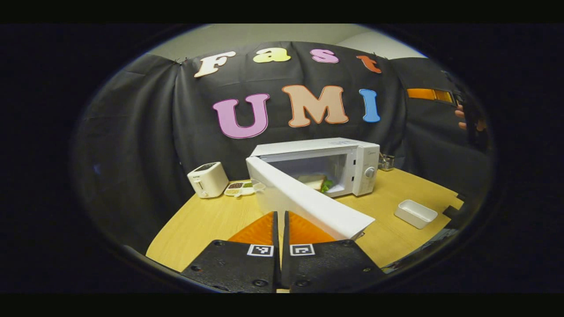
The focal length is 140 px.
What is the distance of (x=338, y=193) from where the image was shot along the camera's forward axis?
47.3 centimetres

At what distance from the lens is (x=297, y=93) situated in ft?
2.15

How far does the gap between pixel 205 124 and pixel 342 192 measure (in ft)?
2.51

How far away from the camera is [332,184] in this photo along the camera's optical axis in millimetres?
520

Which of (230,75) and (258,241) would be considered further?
(230,75)

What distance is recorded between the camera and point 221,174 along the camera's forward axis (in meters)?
0.67

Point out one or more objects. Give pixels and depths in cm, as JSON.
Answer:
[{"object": "toaster", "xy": [207, 179], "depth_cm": 52.6}, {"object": "wooden table", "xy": [207, 220], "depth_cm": 40.0}, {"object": "food", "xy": [317, 181], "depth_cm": 49.8}, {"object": "microwave oven", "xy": [328, 163], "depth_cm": 57.1}]

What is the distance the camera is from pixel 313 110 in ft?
2.26

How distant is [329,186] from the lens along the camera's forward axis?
19.98 inches

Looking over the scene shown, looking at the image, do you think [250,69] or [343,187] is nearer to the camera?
[343,187]

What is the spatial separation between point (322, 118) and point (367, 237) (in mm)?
659

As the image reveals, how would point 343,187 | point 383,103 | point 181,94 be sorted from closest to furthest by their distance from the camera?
point 343,187
point 181,94
point 383,103

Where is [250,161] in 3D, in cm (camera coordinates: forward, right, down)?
(33.4, -7.4, 0.2)

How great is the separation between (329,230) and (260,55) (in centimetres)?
90.2

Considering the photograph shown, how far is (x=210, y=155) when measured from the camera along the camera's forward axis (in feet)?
2.39

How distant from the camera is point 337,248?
6.7 centimetres

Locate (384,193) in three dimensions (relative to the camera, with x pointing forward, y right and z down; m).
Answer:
(0.442, 0.413, 0.146)

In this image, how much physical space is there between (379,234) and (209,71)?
110.7 cm
